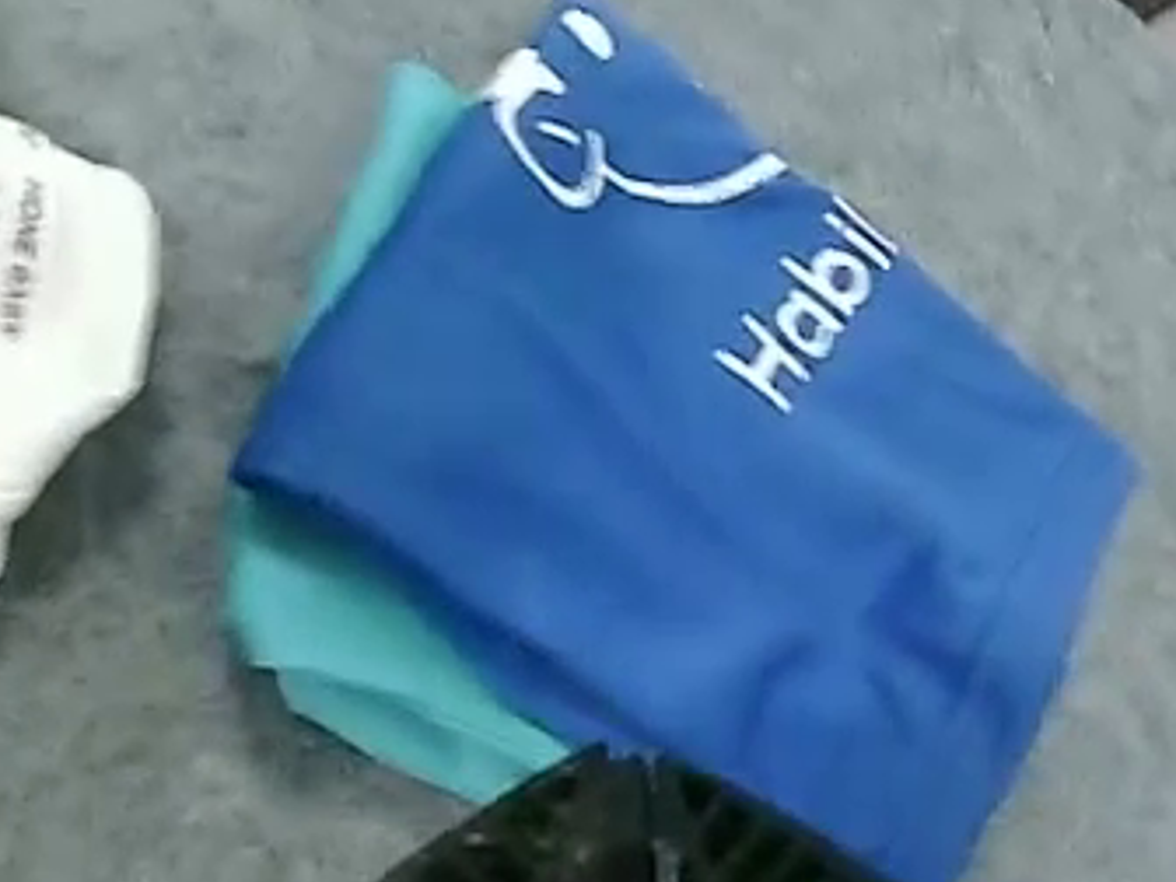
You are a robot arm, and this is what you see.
Does the blue shirt stretch wider than 0.09 m?
Yep.

How far is the blue shirt from me, looking through this camera?
Approximately 0.327 m.

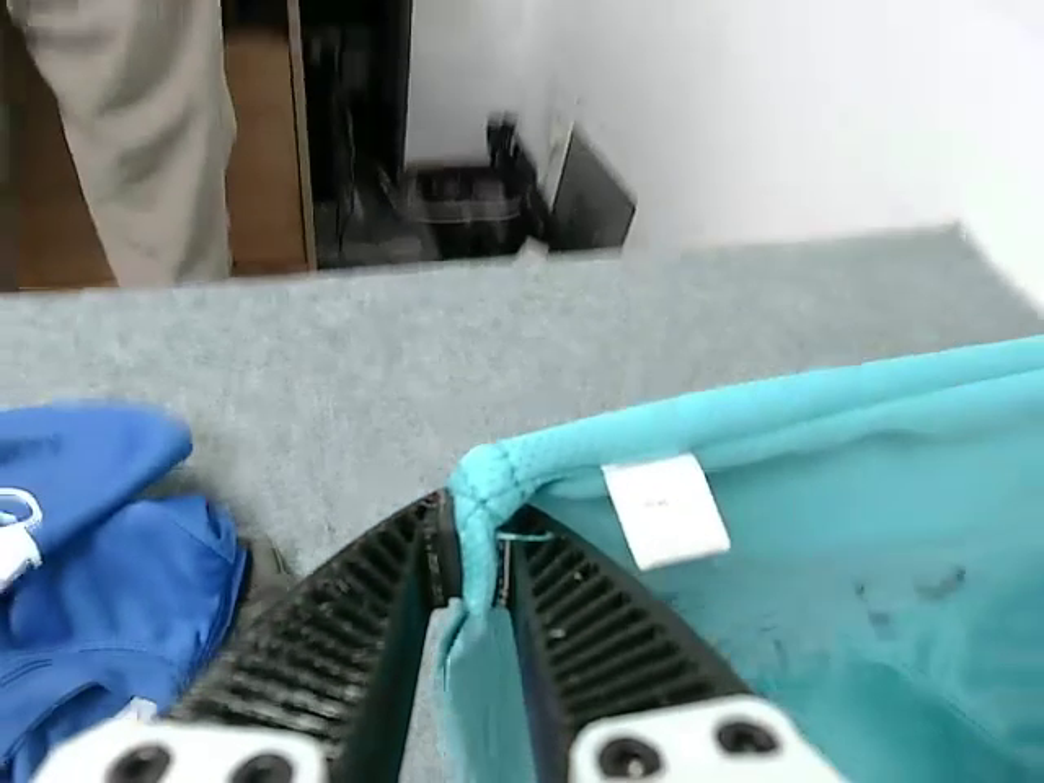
Does the white label stretch wider than 0.032 m?
Nope.

How far is the white label from me, looking through this camera?
Approximately 0.128 m.

